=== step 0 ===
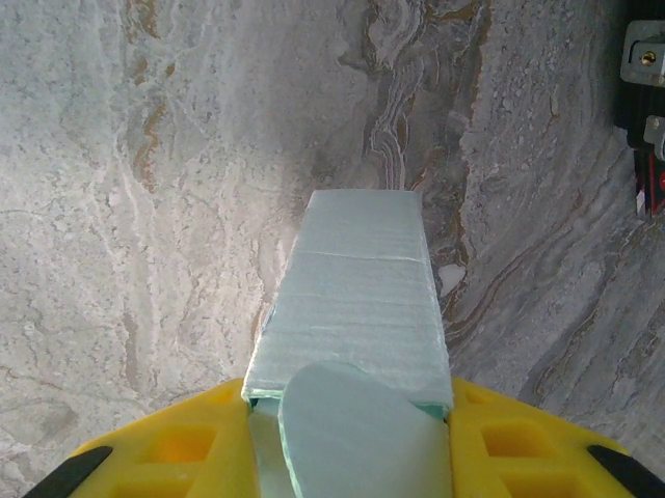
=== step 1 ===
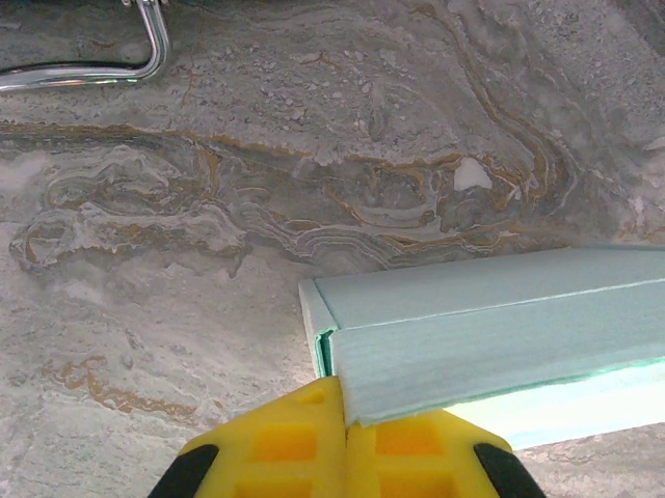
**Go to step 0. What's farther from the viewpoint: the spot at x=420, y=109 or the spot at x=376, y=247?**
The spot at x=420, y=109.

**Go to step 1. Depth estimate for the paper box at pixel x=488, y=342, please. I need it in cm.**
Approximately 9.7 centimetres.

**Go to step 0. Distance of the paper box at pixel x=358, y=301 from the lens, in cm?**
Approximately 9.6 centimetres.

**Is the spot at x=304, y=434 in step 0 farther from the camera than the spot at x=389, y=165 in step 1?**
No.

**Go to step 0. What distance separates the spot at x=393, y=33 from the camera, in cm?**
Approximately 16.0 centimetres.

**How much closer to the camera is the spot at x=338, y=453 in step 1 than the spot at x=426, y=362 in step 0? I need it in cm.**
2.2 centimetres.

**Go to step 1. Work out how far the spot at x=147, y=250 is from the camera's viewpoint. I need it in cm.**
Approximately 19.3 centimetres.

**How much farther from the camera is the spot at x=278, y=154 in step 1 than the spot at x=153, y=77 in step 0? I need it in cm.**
6.4 centimetres.

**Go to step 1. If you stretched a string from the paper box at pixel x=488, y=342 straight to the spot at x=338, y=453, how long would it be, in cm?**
Approximately 5.1 centimetres.

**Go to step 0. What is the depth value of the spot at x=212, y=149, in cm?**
Approximately 15.7 centimetres.

